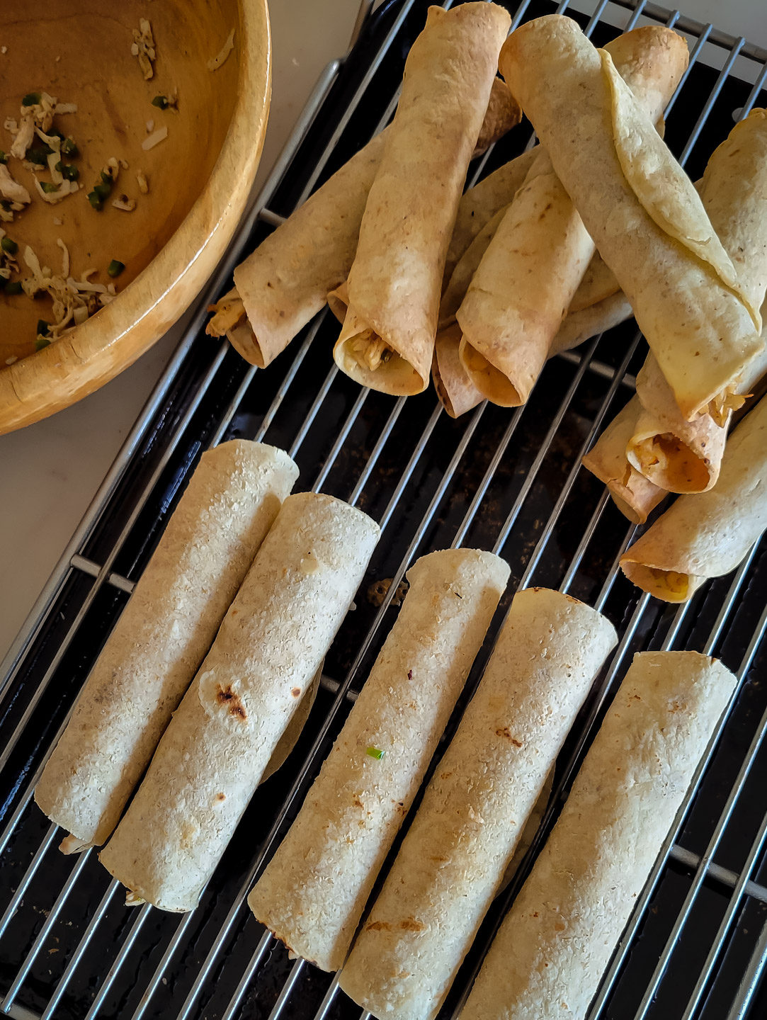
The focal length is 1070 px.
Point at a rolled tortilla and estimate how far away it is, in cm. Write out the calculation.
Location: (379, 757)
Opposite edges: (291, 947), (477, 552)
Size in pixels = √((477 − 291)² + (947 − 552)²) = 437 px
Actual size ≈ 14.0 cm
Depth = focal length × actual size ÷ size in pixels = 1070 × 14.0 ÷ 437 = 34.3 cm
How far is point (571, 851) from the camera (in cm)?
33.5
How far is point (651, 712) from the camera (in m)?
0.343
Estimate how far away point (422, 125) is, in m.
0.367
